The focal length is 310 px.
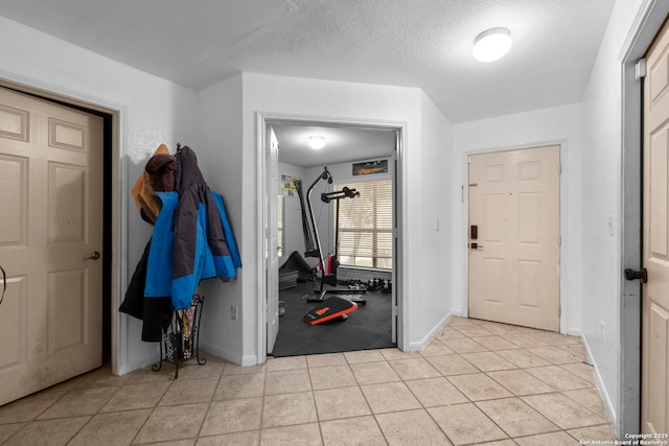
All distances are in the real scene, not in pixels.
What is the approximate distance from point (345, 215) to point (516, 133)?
3342 millimetres

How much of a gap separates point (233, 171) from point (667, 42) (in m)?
2.50

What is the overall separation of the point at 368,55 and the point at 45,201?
241 cm

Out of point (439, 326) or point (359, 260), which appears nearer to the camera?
point (439, 326)

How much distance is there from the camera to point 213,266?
2.23 m

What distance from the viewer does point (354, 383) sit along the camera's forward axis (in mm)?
2133

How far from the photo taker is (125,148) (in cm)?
228

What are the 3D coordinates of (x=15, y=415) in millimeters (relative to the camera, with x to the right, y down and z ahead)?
(-1865, 1123, 1785)

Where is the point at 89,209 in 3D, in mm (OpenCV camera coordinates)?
(-1806, -100, 2252)

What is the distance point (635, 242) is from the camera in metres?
1.51

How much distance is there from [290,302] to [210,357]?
6.02 feet

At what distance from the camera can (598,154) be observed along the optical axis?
2.12 metres

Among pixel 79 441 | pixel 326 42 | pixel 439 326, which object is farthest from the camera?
pixel 439 326

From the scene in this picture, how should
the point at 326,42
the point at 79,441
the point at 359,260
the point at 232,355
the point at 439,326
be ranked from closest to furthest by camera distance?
the point at 79,441 → the point at 326,42 → the point at 232,355 → the point at 439,326 → the point at 359,260

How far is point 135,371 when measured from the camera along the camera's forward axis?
232 cm

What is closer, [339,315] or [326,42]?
[326,42]

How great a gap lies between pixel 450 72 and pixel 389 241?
3.54 meters

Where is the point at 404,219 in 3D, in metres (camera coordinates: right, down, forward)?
(0.61, -0.03, 2.68)

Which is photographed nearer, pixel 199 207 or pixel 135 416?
pixel 135 416

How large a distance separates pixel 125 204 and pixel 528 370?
3285mm

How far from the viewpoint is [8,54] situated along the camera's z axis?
1.77 meters

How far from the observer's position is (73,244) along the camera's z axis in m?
2.18

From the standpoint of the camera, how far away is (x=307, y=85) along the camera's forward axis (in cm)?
251
